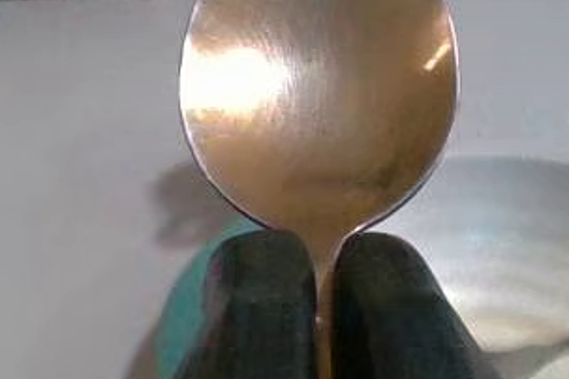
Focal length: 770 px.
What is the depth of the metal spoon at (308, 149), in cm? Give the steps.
True size ≈ 4.1 cm
Edges: (180, 102), (414, 189)
Apparent size = √((414 − 180)² + (189 − 102)²) = 250 px
Depth = focal length × true size ÷ apparent size = 770 × 4.1 ÷ 250 = 12.6 cm
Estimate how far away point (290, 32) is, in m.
0.125
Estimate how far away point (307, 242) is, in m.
0.118
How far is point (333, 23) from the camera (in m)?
0.125
